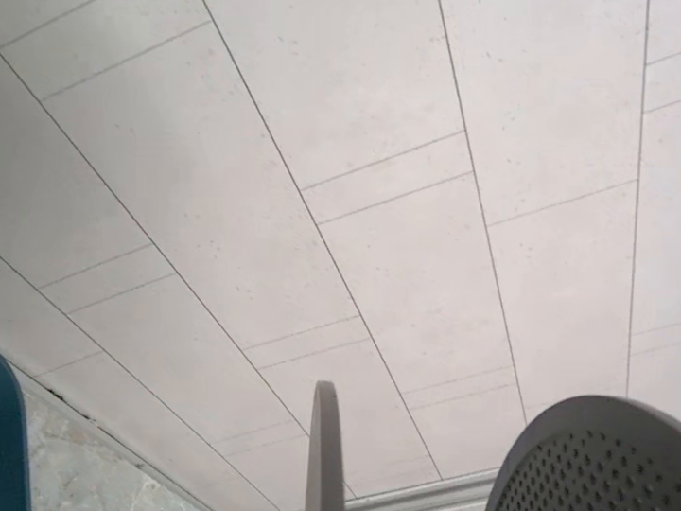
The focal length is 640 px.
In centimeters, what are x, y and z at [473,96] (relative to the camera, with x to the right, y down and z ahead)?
(9.1, -9.8, 47.1)

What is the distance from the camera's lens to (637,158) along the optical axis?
20.37 inches

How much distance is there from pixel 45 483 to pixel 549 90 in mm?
540

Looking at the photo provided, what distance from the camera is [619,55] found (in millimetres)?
456

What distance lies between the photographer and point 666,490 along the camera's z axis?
0.111m

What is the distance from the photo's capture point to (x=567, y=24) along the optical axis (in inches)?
17.34

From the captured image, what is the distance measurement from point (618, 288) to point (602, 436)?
0.534 meters

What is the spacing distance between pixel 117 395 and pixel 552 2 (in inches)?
21.27

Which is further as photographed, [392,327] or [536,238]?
[392,327]

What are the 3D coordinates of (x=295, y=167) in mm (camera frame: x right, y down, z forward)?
(-36, -58, 500)

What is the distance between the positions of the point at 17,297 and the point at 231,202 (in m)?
0.221

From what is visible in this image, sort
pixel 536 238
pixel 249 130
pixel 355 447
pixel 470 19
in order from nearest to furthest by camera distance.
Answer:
pixel 470 19 → pixel 249 130 → pixel 536 238 → pixel 355 447

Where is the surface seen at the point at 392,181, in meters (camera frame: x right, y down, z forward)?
(0.038, -0.049, 0.516)

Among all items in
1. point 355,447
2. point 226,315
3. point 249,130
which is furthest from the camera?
point 355,447

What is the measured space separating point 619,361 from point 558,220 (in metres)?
0.250

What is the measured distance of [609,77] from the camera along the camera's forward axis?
1.534 feet

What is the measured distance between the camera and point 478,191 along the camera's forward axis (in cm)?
53.1

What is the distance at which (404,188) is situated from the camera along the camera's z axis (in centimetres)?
52.3

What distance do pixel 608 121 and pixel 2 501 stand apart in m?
0.533

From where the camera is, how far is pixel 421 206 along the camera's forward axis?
537mm

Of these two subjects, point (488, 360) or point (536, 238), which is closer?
point (536, 238)

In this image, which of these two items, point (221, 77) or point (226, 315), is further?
point (226, 315)

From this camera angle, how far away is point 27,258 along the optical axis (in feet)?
1.752
